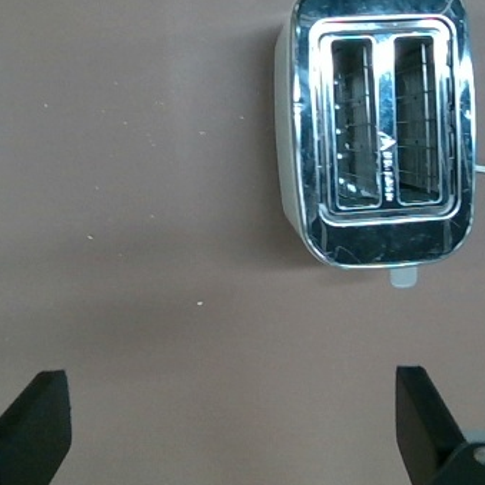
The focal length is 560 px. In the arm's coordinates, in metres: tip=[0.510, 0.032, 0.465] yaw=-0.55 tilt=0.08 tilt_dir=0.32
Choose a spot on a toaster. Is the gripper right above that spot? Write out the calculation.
Toaster: pixel (375, 120)
Going straight down, the gripper lands at: (236, 205)
Error right in the image ~ 0.117 m
Error up in the image ~ 0.087 m
Image right, in the arm's axes = (cos(yaw), sin(yaw)) = (cos(-0.55), sin(-0.55)) = (0.853, -0.523)
Image up, in the arm's axes = (-sin(yaw), cos(yaw)) = (0.523, 0.853)
Move = error right * image right + error up * image up = 0.117 * (0.853, -0.523) + 0.087 * (0.523, 0.853) = (0.145, 0.013) m
Target = tip + move = (0.510, 0.032) + (0.145, 0.013) = (0.655, 0.045) m
Distance to move = sqrt(0.145**2 + 0.013**2) = 0.146 m
Lined up (within 0.02 m)? 0.146 >= 0.02, so no
